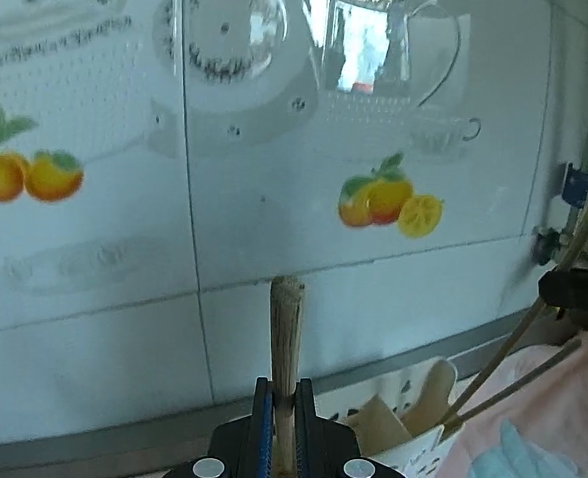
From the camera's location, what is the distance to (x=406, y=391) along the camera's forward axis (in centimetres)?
31.6

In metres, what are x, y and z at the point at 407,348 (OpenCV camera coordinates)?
(0.112, 0.105, 0.366)

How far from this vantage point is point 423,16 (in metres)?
0.24

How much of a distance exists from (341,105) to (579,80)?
308 mm

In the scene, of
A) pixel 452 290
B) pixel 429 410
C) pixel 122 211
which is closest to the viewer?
pixel 122 211

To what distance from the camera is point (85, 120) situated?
0.19 metres

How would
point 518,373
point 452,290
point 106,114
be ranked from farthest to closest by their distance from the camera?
1. point 518,373
2. point 452,290
3. point 106,114

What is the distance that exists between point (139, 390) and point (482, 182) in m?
0.33

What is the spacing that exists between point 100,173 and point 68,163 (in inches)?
0.78

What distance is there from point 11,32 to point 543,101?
16.49 inches

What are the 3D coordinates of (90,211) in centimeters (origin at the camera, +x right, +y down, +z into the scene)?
(-11.6, -1.8, 20.6)

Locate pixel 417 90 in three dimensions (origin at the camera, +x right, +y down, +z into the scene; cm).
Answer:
(8.7, -10.7, 25.9)

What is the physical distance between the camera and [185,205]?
229 mm

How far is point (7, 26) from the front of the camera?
14.5cm

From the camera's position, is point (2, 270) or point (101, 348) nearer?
point (2, 270)

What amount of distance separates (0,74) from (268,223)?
189 millimetres

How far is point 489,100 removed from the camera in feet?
0.94

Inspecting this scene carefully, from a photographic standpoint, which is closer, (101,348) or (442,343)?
(101,348)

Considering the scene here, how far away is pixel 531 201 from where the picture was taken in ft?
1.18

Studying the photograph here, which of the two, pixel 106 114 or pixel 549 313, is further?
pixel 549 313

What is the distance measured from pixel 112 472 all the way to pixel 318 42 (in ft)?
1.12

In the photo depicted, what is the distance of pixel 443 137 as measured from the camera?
28.3 cm

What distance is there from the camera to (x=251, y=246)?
257 mm
